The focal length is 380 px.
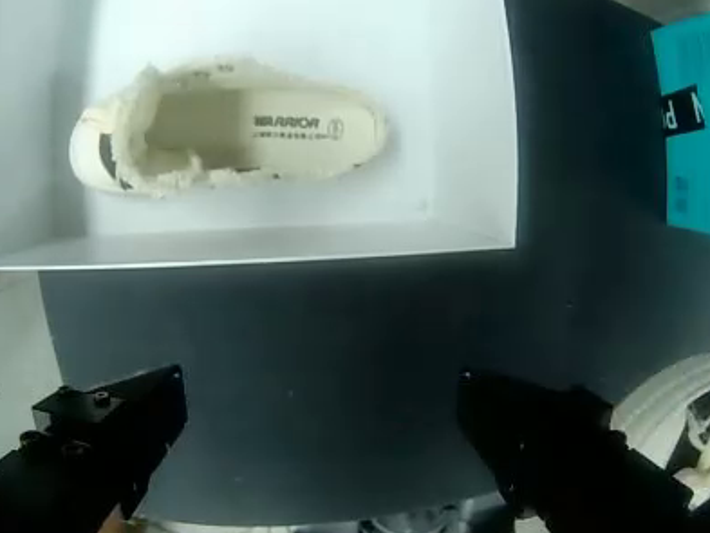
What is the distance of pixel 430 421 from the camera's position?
0.382 m

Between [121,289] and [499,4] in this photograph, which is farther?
[121,289]

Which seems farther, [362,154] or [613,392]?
[613,392]

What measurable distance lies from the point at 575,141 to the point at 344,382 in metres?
0.364

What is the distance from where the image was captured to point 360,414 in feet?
1.214

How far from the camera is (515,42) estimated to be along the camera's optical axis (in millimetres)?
349

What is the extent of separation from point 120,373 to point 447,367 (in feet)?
1.103

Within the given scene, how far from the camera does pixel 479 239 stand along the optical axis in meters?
0.265

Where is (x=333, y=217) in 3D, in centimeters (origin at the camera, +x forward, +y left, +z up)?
(33.1, 1.9, 4.2)

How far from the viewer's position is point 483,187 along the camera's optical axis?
0.266 meters

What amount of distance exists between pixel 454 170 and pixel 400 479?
33.1cm

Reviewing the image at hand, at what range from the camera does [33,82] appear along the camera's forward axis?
214 mm

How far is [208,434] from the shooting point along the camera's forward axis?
1.152 feet

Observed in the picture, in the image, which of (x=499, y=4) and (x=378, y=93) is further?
(x=378, y=93)

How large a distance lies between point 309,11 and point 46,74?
0.257 meters

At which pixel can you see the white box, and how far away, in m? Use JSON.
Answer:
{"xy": [488, 65], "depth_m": 0.235}

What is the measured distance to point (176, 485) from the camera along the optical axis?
352 millimetres

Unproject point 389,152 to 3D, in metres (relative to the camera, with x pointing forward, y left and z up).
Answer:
(0.328, -0.032, 0.100)
